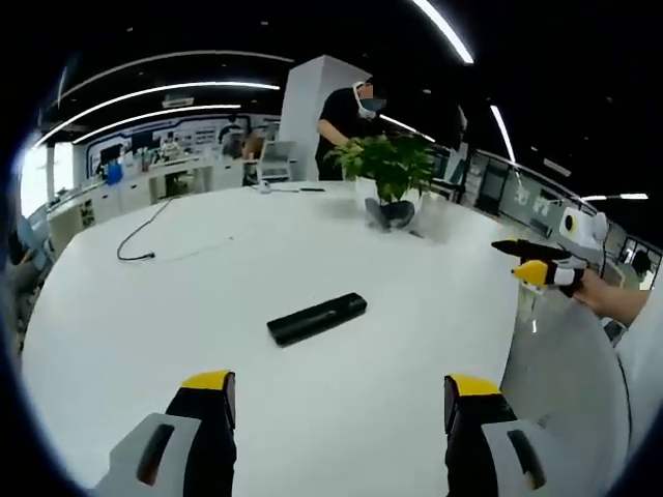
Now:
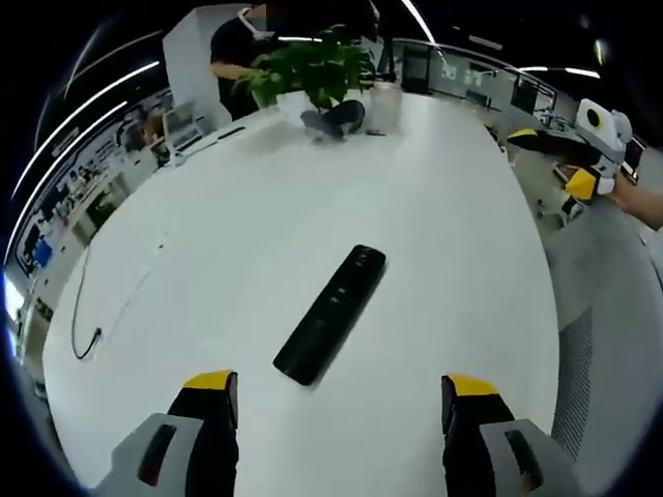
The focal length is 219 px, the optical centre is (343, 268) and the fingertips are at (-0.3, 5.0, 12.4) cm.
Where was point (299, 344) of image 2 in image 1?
[291, 322]
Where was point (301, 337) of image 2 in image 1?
[296, 320]
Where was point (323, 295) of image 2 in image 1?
[319, 307]
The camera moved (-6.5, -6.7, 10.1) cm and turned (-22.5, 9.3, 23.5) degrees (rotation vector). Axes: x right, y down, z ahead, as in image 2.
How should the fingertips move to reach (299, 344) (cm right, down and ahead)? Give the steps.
In image 1: (291, 322)
Lens distortion: small
Corrected for the turn = (291, 322) rotated by (22.5, -9.3, -23.5) degrees = (264, 261)
Parallax in y = 261 - 344 = -83 px
Pixels from centre = 261 - 268 = -7 px
Depth = (focal length × move down - pixels from centre × move ahead) / parallax = (219 × (-6.7) - (-7) × 10.1) / (-83) = (-1467.3 - (-70.7)) / (-83) = -1396.6 / (-83) = 16.8 cm
Right of the camera ≈ -3.6 cm
Down from the camera ≈ 6.2 cm
From the fingertips = (right, down, depth) - fingertips = (-3.6, 6.2, 16.8) - (-0.3, 5.0, 12.4) = (-3.3, 1.2, 4.4) cm
Would the fingertips close on that exact spot? no
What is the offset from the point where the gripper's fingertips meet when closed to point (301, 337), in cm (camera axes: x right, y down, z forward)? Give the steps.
In image 1: (296, 320)
Lens distortion: small
Corrected for the turn = (296, 320) rotated by (22.5, -9.3, -23.5) degrees = (268, 257)
Parallax in y = 257 - 337 = -80 px
Pixels from centre = 257 - 268 = -11 px
Depth = (focal length × move down - pixels from centre × move ahead) / parallax = (219 × (-6.7) - (-11) × 10.1) / (-80) = (-1467.3 - (-111.1)) / (-80) = -1356.2 / (-80) = 17.0 cm
Right of the camera ≈ -3.4 cm
Down from the camera ≈ 5.6 cm
From the fingertips = (right, down, depth) - fingertips = (-3.4, 5.6, 17.0) - (-0.3, 5.0, 12.4) = (-3.1, 0.6, 4.6) cm
Would the fingertips close on that exact spot? no
